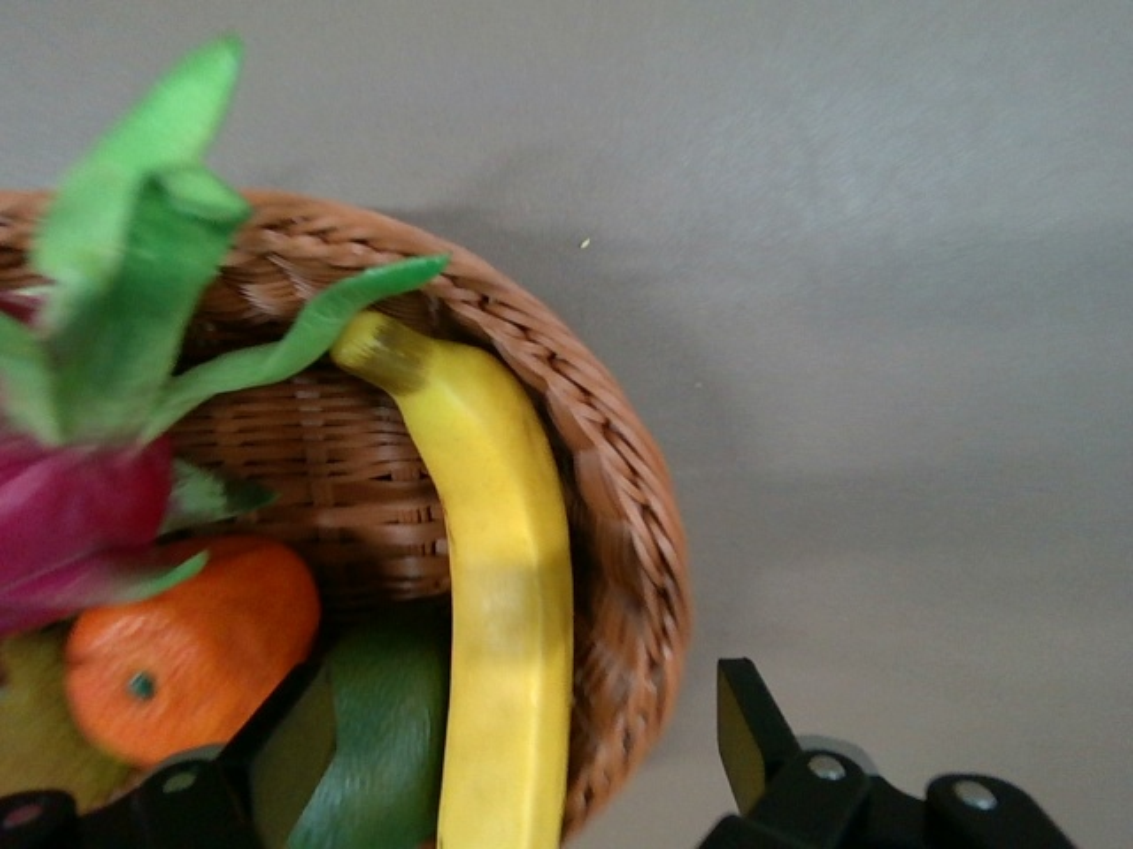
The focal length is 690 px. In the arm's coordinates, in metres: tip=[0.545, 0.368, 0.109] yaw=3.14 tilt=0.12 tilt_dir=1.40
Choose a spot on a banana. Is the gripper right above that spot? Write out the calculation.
Banana: pixel (503, 584)
Spot straight below the gripper: (537, 586)
Gap right in the picture: about -0.010 m
Gap up in the picture: about 0.001 m
Picture right, in the arm's axes = (cos(yaw), sin(yaw)) = (cos(3.14), sin(3.14)) = (-1.000, 0.002)
Picture up, in the arm's axes = (-sin(yaw), cos(yaw)) = (-0.002, -1.000)
Move = gap right * picture right + gap up * picture up = -0.010 * (-1.000, 0.002) + 0.001 * (-0.002, -1.000) = (0.010, -0.001) m
Target = tip + move = (0.545, 0.368) + (0.010, -0.001) = (0.555, 0.367) m
Length of the move = sqrt(0.010^2 + (-0.001)^2) = 0.010 m
Lined up (within 0.02 m)? 0.010 < 0.02, so yes
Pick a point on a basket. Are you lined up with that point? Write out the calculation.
Basket: pixel (622, 515)
Spot straight below the gripper: (537, 586)
Gap right in the picture: about 0.026 m
Gap up in the picture: about 0.023 m
Picture right, in the arm's axes = (cos(yaw), sin(yaw)) = (cos(3.14), sin(3.14)) = (-1.000, 0.002)
Picture up, in the arm's axes = (-sin(yaw), cos(yaw)) = (-0.002, -1.000)
Move = gap right * picture right + gap up * picture up = 0.026 * (-1.000, 0.002) + 0.023 * (-0.002, -1.000) = (-0.026, -0.023) m
Target = tip + move = (0.545, 0.368) + (-0.026, -0.023) = (0.519, 0.345) m
Length of the move = sqrt((-0.026)^2 + (-0.023)^2) = 0.035 m
Lined up (within 0.02 m)? 0.035 >= 0.02, so no
